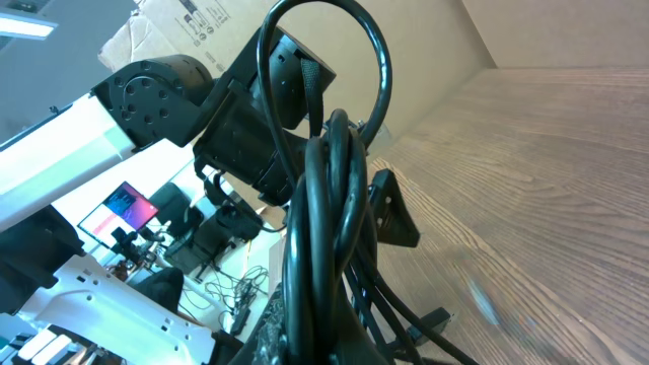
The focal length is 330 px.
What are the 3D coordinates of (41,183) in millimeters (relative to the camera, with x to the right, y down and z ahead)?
(-239, 2, 277)

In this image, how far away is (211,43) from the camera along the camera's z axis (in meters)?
0.82

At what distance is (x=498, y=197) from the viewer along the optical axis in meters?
0.52

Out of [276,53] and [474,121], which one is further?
[474,121]

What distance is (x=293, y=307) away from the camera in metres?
0.07

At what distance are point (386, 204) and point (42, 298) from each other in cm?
35.3

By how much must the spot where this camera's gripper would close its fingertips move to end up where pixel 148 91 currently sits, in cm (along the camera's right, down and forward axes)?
(-12.5, -9.9, 14.1)

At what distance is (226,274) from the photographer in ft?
11.43

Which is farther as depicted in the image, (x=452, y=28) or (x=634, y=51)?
(x=452, y=28)

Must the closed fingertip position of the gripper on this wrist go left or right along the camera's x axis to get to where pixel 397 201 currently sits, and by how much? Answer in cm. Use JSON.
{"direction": "right", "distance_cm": 6.7}

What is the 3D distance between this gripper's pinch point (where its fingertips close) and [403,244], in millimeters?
227

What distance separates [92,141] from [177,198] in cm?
353.6

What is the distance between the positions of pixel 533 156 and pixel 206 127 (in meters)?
0.51

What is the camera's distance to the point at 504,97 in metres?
0.73

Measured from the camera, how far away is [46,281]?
324 millimetres

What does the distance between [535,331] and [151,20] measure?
0.94 meters

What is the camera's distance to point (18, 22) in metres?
2.53

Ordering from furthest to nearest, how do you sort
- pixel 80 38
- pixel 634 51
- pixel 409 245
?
pixel 80 38 → pixel 634 51 → pixel 409 245

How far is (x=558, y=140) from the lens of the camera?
0.52 metres

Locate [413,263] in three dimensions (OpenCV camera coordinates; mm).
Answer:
(149, 134, 536)

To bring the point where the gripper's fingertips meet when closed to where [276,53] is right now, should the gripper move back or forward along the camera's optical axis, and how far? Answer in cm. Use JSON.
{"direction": "forward", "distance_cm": 14.4}

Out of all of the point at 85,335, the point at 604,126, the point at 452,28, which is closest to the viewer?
the point at 85,335

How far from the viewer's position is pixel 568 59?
0.64m

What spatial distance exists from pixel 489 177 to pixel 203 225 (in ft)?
11.62

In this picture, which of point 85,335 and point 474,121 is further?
point 474,121

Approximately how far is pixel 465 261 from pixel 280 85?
376mm

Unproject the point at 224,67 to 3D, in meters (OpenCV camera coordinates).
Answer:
(-0.251, -0.292, 0.848)
